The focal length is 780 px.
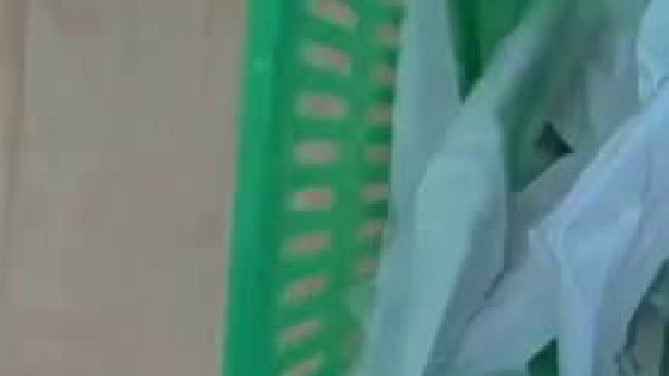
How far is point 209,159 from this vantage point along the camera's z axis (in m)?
0.169

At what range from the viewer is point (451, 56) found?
141 mm

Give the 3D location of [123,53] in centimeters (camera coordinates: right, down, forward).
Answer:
(-4.1, -2.6, 17.1)

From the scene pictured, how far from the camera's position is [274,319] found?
0.373 ft

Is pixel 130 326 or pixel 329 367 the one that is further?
pixel 130 326

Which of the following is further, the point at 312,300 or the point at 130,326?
the point at 130,326

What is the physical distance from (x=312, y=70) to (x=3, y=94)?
0.089 m

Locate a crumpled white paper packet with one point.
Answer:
(663, 159)

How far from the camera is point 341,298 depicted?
0.442 ft

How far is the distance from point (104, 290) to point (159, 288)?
0.040 ft

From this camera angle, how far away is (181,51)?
0.167 m

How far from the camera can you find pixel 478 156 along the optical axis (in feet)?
0.412

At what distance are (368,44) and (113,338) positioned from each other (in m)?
0.090

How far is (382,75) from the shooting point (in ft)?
0.461

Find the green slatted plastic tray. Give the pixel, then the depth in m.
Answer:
[308,207], 0.120 m

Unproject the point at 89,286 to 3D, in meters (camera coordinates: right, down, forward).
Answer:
(-0.051, 0.022, 0.178)

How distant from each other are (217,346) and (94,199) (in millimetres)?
39

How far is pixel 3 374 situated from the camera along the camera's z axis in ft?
0.603
